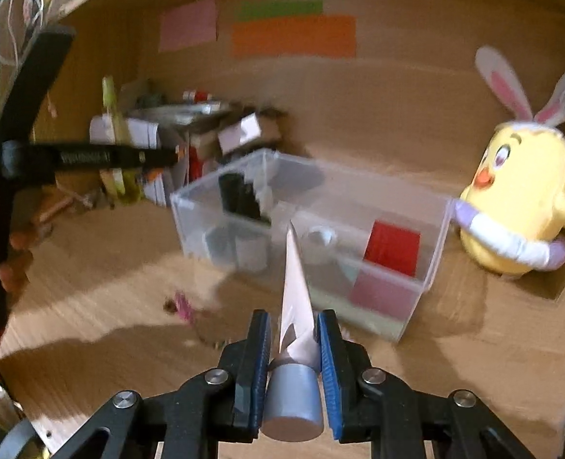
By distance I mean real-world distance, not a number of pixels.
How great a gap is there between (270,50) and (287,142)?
156 millimetres

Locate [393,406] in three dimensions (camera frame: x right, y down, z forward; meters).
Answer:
(0.027, 0.044, 0.061)

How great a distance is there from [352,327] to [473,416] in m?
0.19

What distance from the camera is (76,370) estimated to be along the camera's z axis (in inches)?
7.72

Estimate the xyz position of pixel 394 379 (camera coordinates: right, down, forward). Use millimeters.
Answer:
(31, 42, 71)

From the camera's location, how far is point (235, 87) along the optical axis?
464 millimetres

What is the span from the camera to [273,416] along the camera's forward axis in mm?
72

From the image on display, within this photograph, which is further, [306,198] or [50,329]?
[306,198]

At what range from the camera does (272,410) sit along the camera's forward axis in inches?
2.94

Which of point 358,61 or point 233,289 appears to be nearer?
point 233,289

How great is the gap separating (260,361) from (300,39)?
0.43 metres

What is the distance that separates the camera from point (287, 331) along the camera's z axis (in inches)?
4.70

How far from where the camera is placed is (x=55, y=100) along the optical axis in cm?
38.5

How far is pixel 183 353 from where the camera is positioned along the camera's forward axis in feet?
0.73

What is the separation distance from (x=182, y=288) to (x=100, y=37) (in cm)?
53.2

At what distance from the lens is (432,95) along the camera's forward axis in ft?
1.10

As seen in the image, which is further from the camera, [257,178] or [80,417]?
[257,178]

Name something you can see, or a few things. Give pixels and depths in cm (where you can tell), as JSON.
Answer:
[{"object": "bin", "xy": [433, 234]}, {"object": "grey cap", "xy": [294, 401], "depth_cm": 7.6}]
